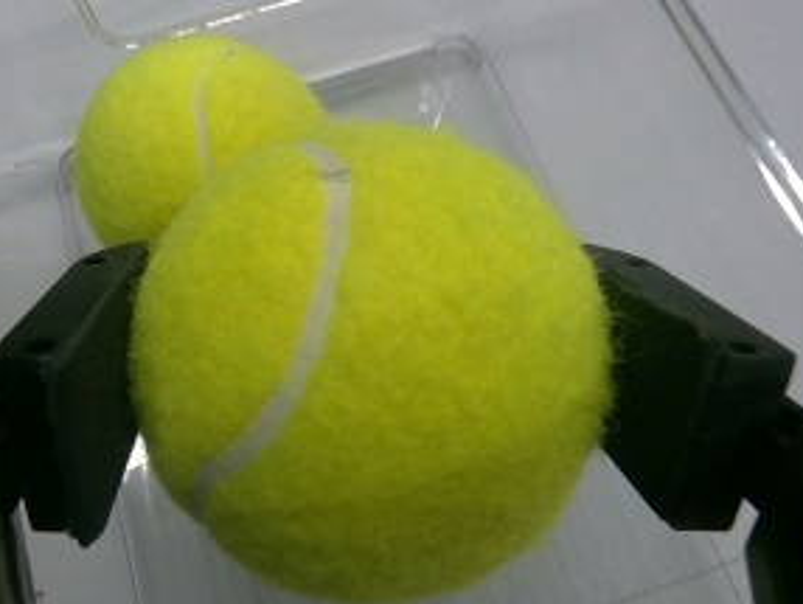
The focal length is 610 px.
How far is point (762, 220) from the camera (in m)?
0.18
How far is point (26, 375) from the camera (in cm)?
7.2
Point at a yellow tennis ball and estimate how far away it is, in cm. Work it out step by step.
Location: (200, 102)
Endpoints: (80, 190), (272, 57)
Size in the image = √((272 - 80)² + (190 - 57)²) = 234 px
Physical size ≈ 5.1 cm
Distance = focal length · physical size / size in the image = 610 · 5.1 / 234 = 13.3 cm
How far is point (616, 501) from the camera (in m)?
0.16
